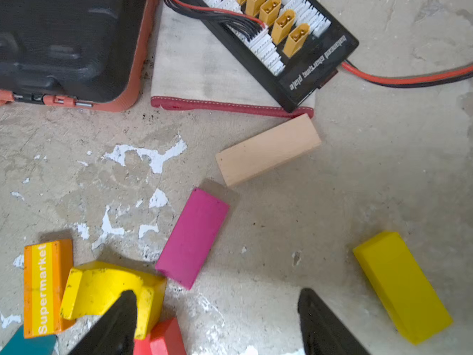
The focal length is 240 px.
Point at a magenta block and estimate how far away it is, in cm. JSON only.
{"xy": [204, 214], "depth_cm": 17.0}
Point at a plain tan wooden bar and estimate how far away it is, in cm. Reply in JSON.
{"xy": [291, 139], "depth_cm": 17.4}
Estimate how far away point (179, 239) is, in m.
0.168
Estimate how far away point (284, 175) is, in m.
0.185
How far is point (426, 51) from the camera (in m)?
0.195
